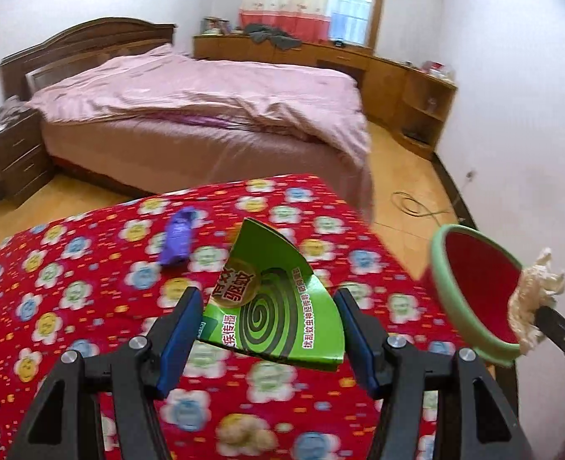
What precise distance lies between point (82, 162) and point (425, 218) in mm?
2040

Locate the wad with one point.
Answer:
(532, 296)

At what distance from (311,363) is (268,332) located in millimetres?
23

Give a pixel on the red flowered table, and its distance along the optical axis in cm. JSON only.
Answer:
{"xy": [65, 305], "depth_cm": 18.7}

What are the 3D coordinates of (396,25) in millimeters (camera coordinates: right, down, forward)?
(1463, -2522, 2180)

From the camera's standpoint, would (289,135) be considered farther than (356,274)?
Yes

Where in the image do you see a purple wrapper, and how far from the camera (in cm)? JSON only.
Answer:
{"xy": [179, 239], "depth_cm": 25.5}

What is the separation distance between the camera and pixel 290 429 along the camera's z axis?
15.2 centimetres

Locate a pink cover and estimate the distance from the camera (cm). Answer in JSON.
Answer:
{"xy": [199, 109], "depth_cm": 83.8}

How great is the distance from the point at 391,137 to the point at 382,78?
69.6 cm

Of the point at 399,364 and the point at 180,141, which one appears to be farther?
the point at 180,141

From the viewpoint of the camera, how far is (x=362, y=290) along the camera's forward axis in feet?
0.863

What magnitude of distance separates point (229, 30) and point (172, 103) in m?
2.848

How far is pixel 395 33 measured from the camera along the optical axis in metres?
2.260

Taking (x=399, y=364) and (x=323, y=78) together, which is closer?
(x=399, y=364)

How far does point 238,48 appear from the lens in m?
2.598

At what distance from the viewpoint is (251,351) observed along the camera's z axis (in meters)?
0.096

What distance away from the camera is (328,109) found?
2.598 ft

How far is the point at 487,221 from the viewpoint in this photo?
1.107m

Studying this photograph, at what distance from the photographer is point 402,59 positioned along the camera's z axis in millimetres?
2447

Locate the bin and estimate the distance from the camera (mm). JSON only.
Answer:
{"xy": [476, 291], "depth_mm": 383}

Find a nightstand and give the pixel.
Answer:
(15, 155)

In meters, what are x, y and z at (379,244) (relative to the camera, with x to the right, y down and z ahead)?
(0.126, 0.019, 0.317)
